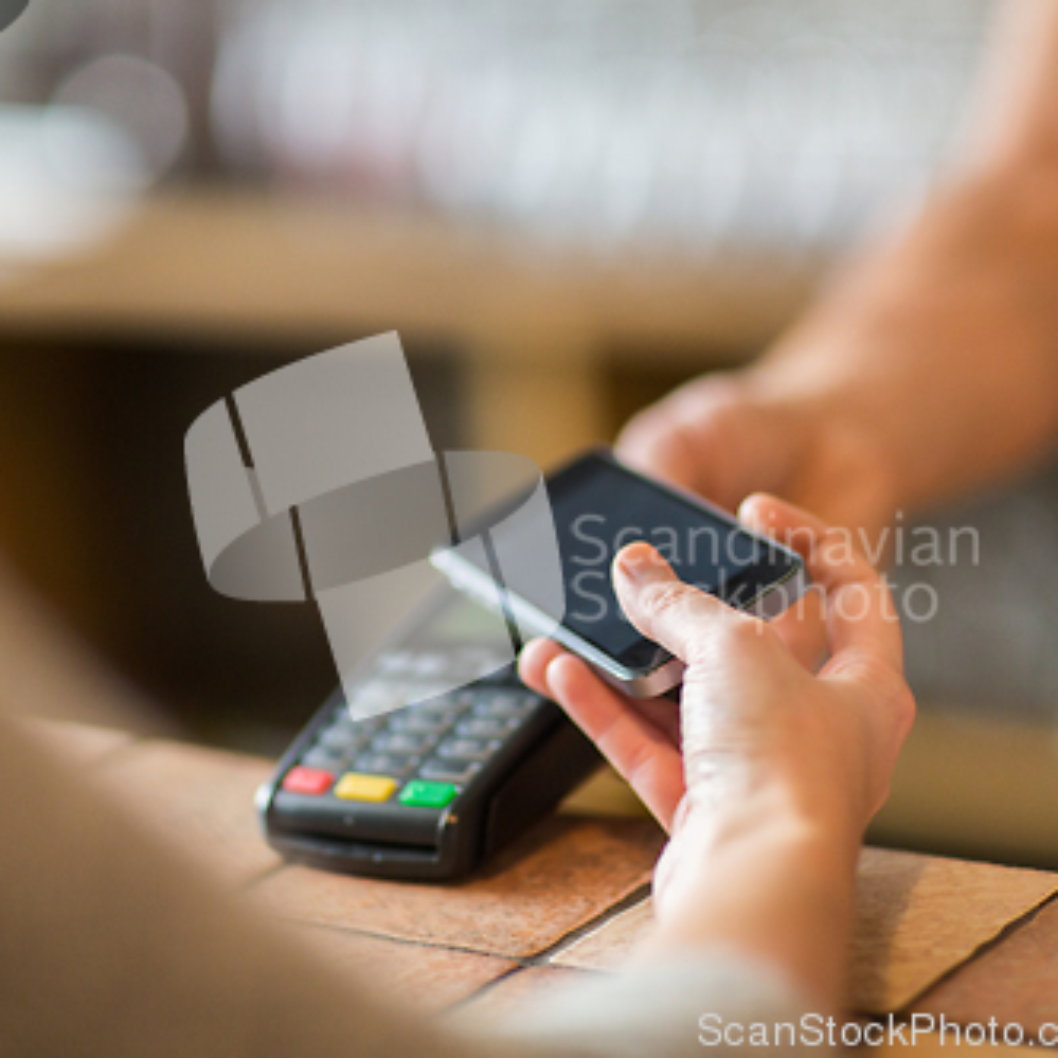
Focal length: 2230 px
<question>Please compute the straight-line distance between the surface at [328, 751] and the black smartphone at [602, 535]. (Unit: mm) Number only.</question>
<answer>112</answer>
<question>If I'm looking through this camera, how far away is the black smartphone at [602, 535]? (Unit: mm) Number only.</question>
<answer>713</answer>
<question>Find the distance between the surface at [916, 338] and the camera. (Unit: mm) Number only.</question>
<answer>1064</answer>
<question>i need the depth for the surface at [846, 449]
(Unit: mm) Number only.</question>
<answer>971</answer>
<question>how far away is the surface at [328, 751] from the camera in this shot
(Unit: mm) Number only.</question>
<answer>714</answer>
<question>Find the distance between the surface at [627, 649] and the camera. (Unit: mm) Number only.</question>
<answer>653</answer>
